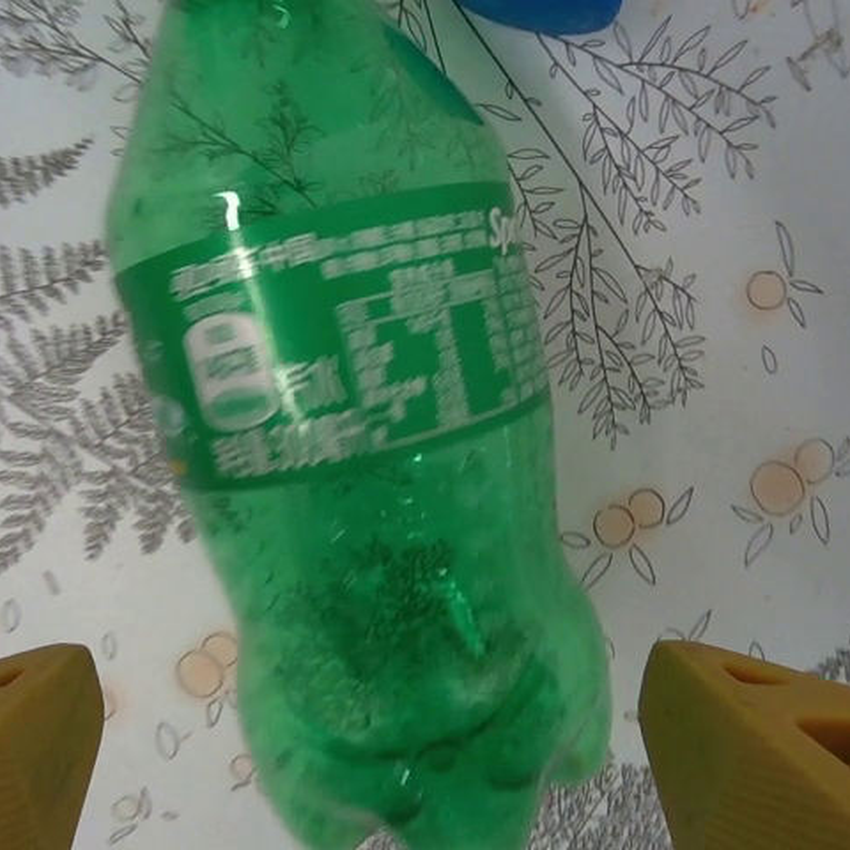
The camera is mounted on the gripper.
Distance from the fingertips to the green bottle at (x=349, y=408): 37 millimeters.
